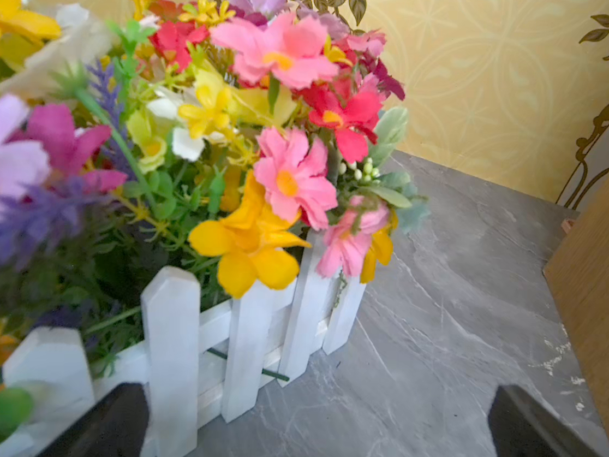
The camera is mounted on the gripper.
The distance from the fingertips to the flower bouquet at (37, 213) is 75 mm.
